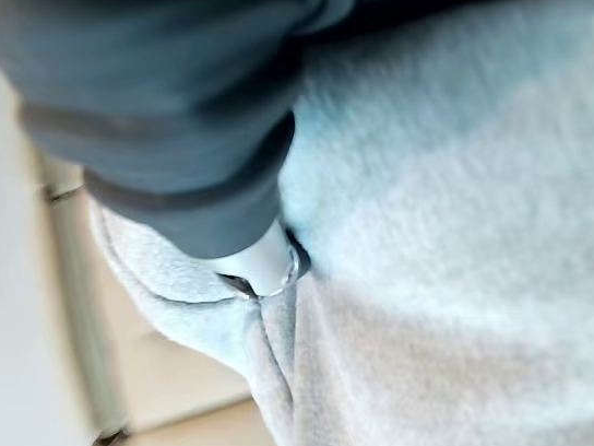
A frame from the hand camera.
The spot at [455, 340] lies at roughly 3.9 in from the camera.
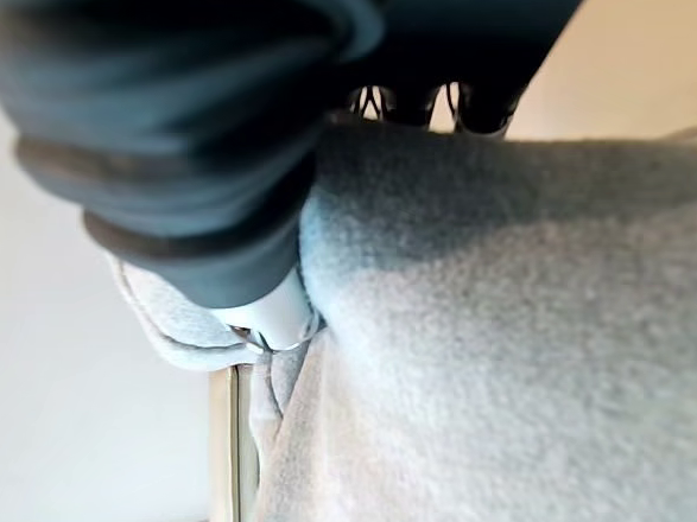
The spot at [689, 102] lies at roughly 12.0 in from the camera.
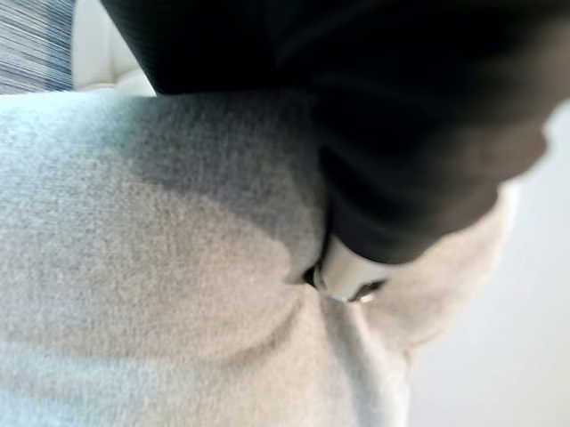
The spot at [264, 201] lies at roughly 3.4 in from the camera.
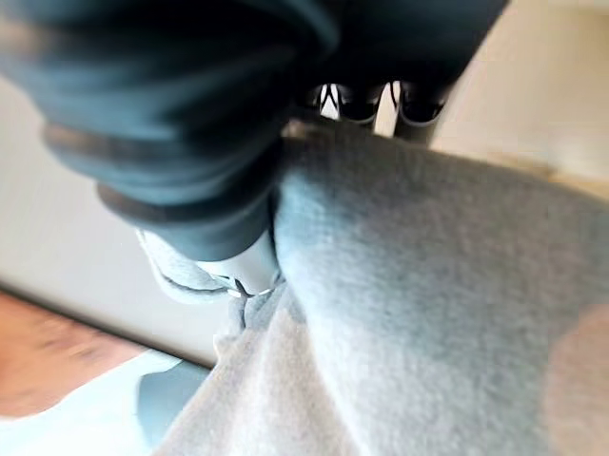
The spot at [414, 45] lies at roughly 2.5 in from the camera.
